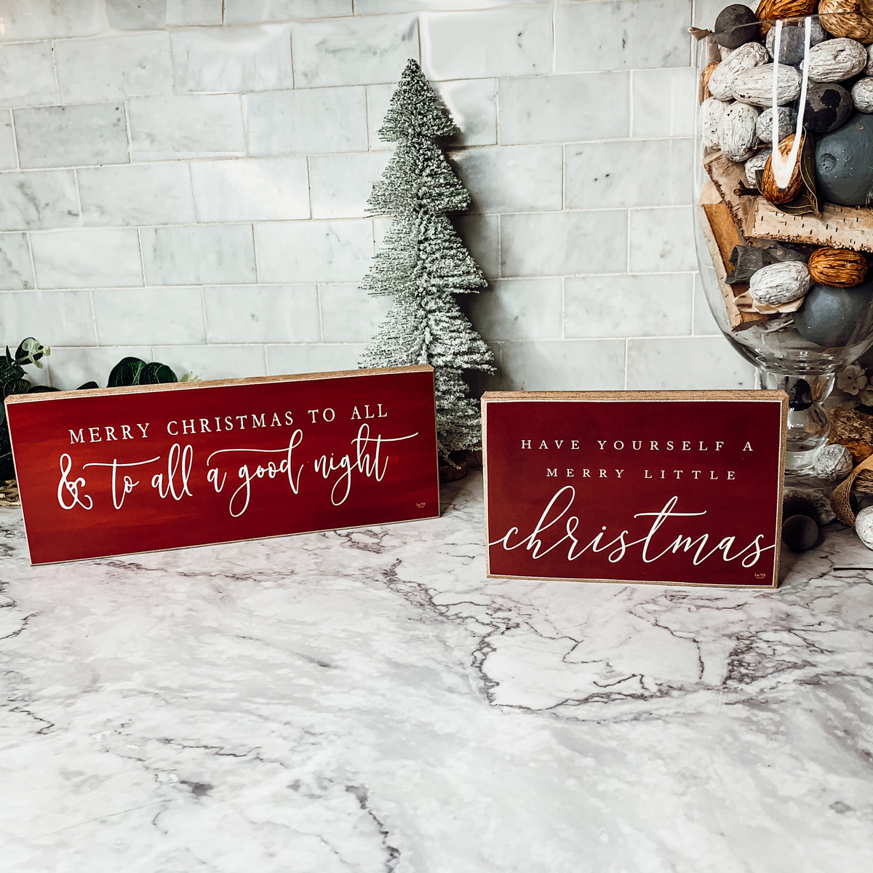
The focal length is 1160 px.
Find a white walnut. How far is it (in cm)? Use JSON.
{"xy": [763, 84], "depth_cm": 89.8}
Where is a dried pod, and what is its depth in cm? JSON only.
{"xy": [793, 182], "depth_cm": 90.7}
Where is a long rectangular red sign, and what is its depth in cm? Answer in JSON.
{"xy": [222, 461], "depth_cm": 103.6}
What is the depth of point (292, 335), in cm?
130.2
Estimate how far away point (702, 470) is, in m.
0.926
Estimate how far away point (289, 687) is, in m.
0.827
